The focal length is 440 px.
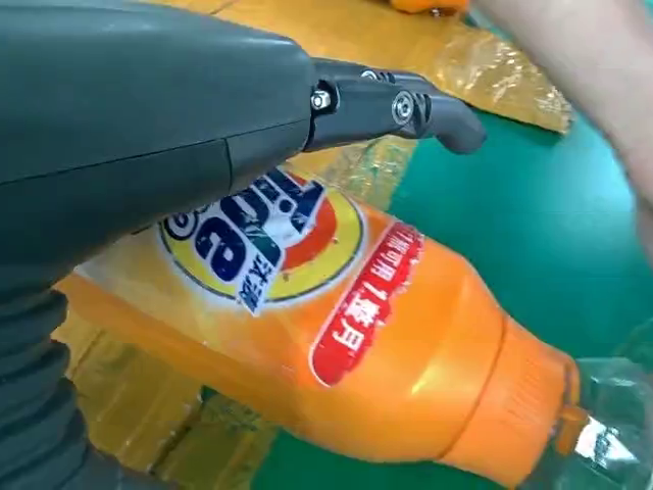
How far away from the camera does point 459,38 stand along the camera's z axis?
38.4 cm

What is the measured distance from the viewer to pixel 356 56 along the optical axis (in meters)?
0.354

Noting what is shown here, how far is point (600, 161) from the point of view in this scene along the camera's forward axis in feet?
1.029

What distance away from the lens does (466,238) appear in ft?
0.825

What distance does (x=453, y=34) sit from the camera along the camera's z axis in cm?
38.9

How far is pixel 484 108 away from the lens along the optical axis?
12.92 inches
